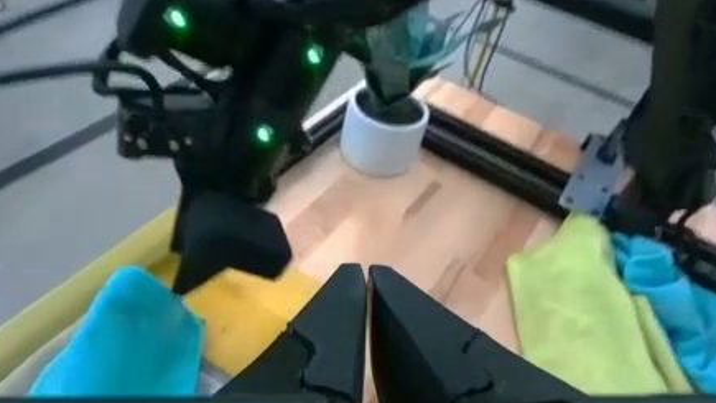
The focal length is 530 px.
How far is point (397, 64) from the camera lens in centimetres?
56.8

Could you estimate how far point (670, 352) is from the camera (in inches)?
20.42

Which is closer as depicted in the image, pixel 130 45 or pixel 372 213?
pixel 130 45

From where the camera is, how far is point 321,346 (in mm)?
70

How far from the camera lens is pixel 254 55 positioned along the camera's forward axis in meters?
0.316

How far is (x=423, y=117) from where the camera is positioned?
643 mm

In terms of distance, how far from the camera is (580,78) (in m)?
2.893

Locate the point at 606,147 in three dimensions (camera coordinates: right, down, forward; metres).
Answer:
(0.334, -0.074, 0.744)

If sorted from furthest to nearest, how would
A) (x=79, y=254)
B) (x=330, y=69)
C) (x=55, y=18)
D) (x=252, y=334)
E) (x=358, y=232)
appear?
(x=55, y=18)
(x=79, y=254)
(x=358, y=232)
(x=252, y=334)
(x=330, y=69)

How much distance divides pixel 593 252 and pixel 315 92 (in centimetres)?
39.7

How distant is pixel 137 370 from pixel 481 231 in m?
0.398

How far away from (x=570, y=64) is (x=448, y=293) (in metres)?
2.767

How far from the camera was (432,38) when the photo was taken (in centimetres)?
57.3

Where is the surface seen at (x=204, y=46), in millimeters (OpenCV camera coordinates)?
(-87, -88, 295)

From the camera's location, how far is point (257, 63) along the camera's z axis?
1.042 feet

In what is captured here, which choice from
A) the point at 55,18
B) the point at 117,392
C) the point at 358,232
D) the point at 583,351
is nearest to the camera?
the point at 117,392

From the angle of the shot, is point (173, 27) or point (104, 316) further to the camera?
point (104, 316)

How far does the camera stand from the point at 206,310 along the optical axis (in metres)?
0.476

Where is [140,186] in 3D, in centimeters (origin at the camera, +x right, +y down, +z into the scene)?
(-71.4, -4.9, 169.5)

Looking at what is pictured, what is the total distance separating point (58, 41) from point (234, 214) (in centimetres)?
236.6

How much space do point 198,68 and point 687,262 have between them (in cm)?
57.3

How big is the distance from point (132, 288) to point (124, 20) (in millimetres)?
200

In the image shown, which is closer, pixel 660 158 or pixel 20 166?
pixel 660 158
